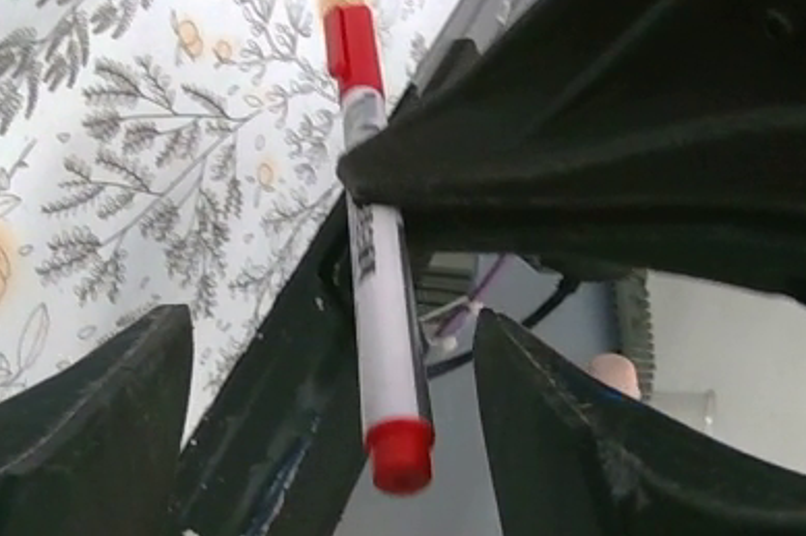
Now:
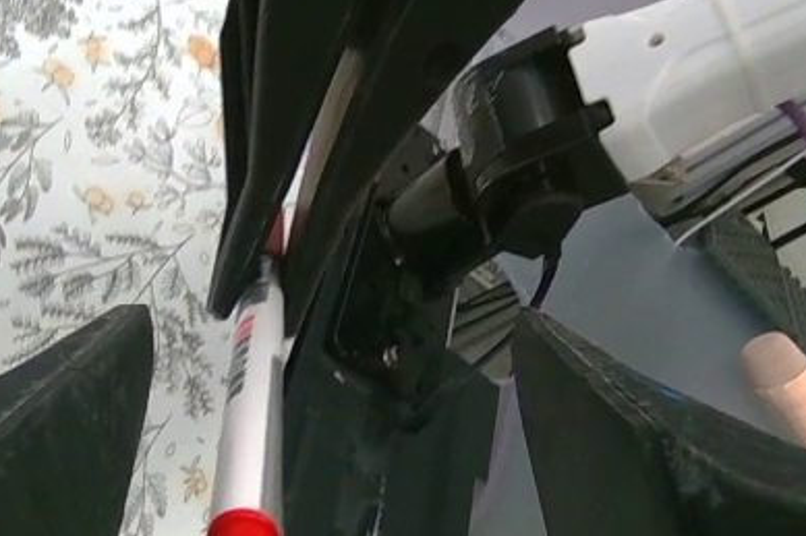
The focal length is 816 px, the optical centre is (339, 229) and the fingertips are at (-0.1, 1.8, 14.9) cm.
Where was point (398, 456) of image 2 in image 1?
[340, 399]
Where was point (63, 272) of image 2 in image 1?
[131, 116]
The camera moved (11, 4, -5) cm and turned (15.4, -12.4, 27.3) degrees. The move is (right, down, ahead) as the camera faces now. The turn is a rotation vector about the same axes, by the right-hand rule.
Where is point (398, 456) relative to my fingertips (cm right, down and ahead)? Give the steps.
Same point in image 1: (340, 399)
Lens distortion: small
Corrected for the turn = (340, 399) rotated by (-15.4, 12.4, -27.3) degrees = (669, 583)
Disparity in x = 669 - 398 = 271 px
Pixels from centre = 669 - 339 = 330 px
Depth = (focal length * move right - pixels from centre * move ahead) / disparity = (816 * 11 - 330 * (-5)) / 271 = (8976 - (-1650)) / 271 = 10626 / 271 = 39.2 cm
Right of the camera = (x - centre x) * depth / focal length = (398 - 339) * 39.2 / 816 = 2.8 cm
Down from the camera = (y - centre y) * depth / focal length = (456 - 229) * 39.2 / 816 = 10.9 cm
From the fingertips = (right, down, depth) - fingertips = (2.8, 10.9, 39.2) - (-0.1, 1.8, 14.9) = (2.9, 9.1, 24.3) cm
Between the fingers? no
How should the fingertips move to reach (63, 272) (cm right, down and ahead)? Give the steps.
Same point in image 1: (131, 116)
Lens distortion: small
Corrected for the turn = (131, 116) rotated by (-15.4, 12.4, -27.3) degrees = (329, 394)
Disparity in x = 329 - 63 = 266 px
Pixels from centre = 329 - 339 = -10 px
Depth = (focal length * move right - pixels from centre * move ahead) / disparity = (816 * 11 - (-10) * (-5)) / 266 = (8976 - 50) / 266 = 8926 / 266 = 33.6 cm
Right of the camera = (x - centre x) * depth / focal length = (63 - 339) * 33.6 / 816 = -11.4 cm
Down from the camera = (y - centre y) * depth / focal length = (272 - 229) * 33.6 / 816 = 1.8 cm
From the fingertips = (right, down, depth) - fingertips = (-11.4, 1.8, 33.6) - (-0.1, 1.8, 14.9) = (-11.3, 0.0, 18.7) cm
Between the fingers? no
